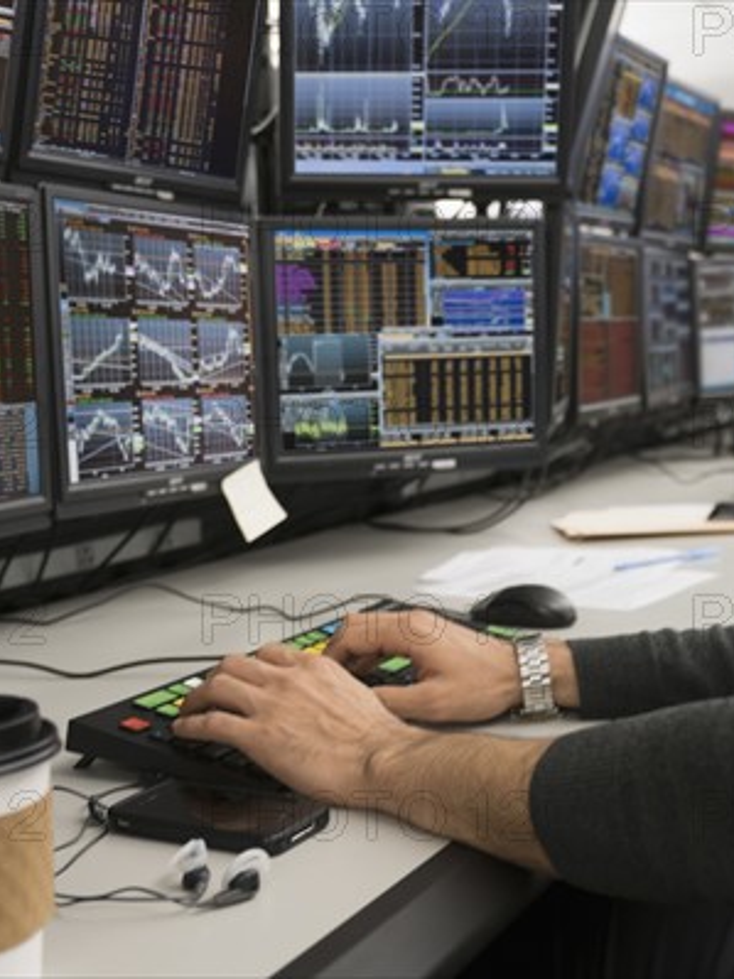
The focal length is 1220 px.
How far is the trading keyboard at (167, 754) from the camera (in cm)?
96.6
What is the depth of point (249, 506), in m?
1.684
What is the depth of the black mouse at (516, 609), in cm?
142.3
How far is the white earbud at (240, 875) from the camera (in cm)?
76.9
